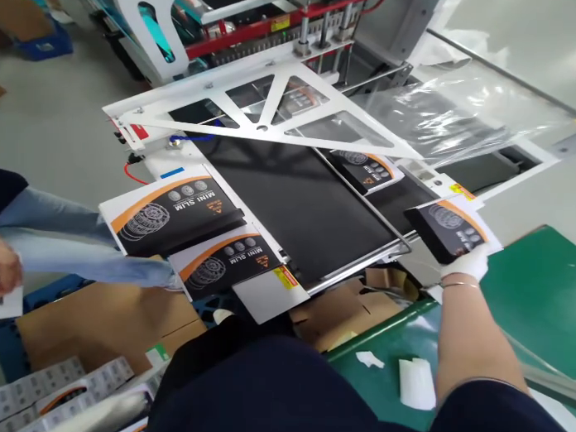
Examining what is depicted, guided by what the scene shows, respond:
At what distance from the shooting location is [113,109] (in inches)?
26.03

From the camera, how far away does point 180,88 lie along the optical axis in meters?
0.694

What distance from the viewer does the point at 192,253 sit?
17.68 inches

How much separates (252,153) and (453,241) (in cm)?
58.4

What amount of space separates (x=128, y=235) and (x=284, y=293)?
390 mm

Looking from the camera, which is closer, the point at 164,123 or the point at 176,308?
the point at 164,123

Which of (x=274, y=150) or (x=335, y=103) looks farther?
(x=274, y=150)

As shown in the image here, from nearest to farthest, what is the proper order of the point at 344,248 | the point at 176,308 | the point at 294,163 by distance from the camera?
1. the point at 344,248
2. the point at 294,163
3. the point at 176,308

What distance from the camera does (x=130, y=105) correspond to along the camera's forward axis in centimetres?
66.7

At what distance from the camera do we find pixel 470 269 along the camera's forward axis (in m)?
0.526

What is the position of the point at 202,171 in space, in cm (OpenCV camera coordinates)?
(-24.2, -16.7, 70.5)

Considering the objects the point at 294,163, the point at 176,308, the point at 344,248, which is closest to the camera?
the point at 344,248

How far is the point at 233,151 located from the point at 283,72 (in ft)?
1.077

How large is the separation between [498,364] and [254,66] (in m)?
0.970

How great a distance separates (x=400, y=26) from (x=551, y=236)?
3.576 feet

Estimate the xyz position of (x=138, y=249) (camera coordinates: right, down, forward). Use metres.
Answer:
(-0.213, 0.062, 0.357)

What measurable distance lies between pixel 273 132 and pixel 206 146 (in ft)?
0.756

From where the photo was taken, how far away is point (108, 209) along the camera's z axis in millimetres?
360

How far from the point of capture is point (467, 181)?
1.004m

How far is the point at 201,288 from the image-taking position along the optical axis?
0.435 m

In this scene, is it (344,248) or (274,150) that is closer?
(344,248)

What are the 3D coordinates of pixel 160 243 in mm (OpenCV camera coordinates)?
(-188, 53, 372)

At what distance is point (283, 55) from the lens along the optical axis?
0.722 m
